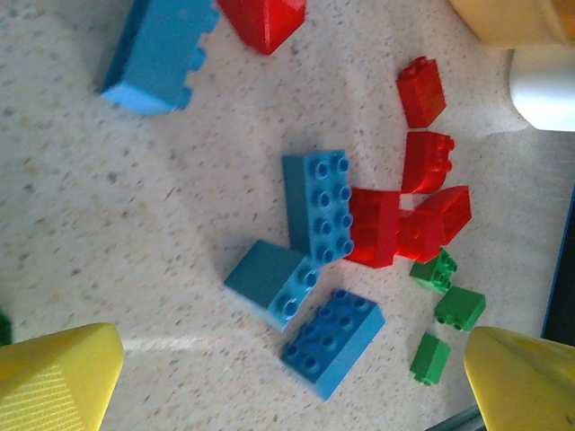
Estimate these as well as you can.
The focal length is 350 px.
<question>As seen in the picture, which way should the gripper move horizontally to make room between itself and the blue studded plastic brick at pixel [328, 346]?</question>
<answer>left</answer>
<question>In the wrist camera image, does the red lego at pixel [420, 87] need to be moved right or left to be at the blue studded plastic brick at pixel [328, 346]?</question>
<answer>left</answer>
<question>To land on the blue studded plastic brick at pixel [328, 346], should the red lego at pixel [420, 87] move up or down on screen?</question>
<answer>down</answer>
